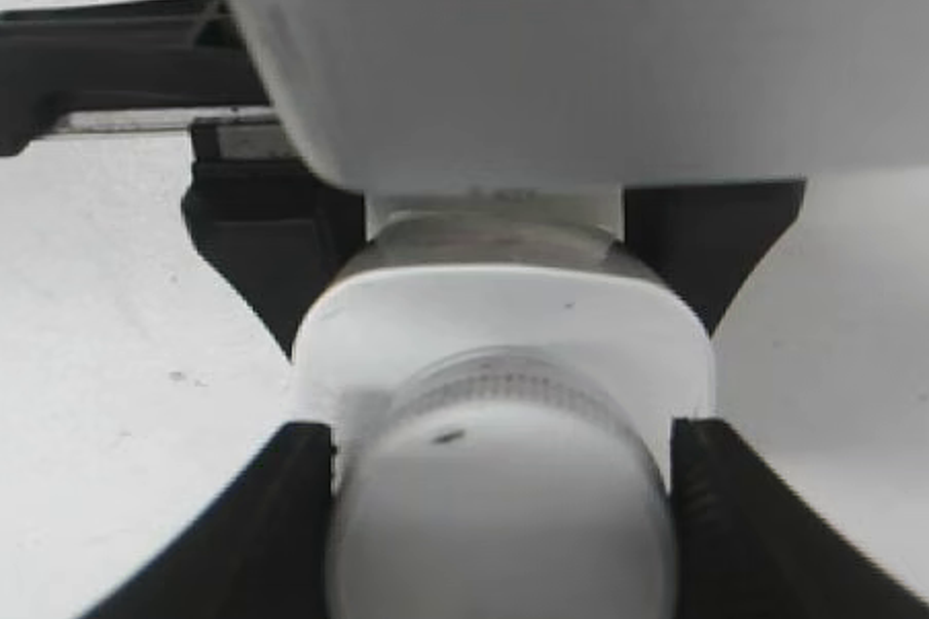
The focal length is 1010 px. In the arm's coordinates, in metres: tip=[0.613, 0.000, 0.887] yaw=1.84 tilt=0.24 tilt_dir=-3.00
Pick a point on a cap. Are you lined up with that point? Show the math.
Cap: at (494, 537)
Spot straight below the gripper: (505, 494)
Gap right in the image ≈ -0.002 m
Gap up in the image ≈ 0.004 m
Image right, in the arm's axes = (cos(yaw), sin(yaw)) = (cos(1.84), sin(1.84)) = (-0.266, 0.964)
Image up, in the arm's axes = (-sin(yaw), cos(yaw)) = (-0.964, -0.266)
Move = gap right * image right + gap up * image up = -0.002 * (-0.266, 0.964) + 0.004 * (-0.964, -0.266) = (-0.003, -0.003) m
Goal = tip + move = (0.613, 0.000) + (-0.003, -0.003) = (0.610, -0.003) m
Length of the move = sqrt((-0.003)^2 + (-0.003)^2) = 0.004 m
Lined up (within 0.02 m)? 0.004 < 0.02, so yes
